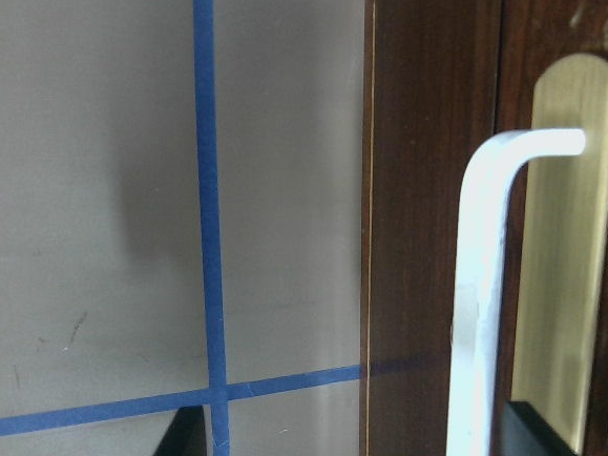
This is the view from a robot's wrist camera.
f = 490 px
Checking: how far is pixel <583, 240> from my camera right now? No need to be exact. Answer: 14 cm
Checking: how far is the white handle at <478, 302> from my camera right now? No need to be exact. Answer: 14 cm
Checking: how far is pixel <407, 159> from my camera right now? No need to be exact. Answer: 24 cm
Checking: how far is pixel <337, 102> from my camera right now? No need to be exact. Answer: 28 cm
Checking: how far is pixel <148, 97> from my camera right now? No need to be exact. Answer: 25 cm
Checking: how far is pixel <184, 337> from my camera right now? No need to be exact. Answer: 27 cm
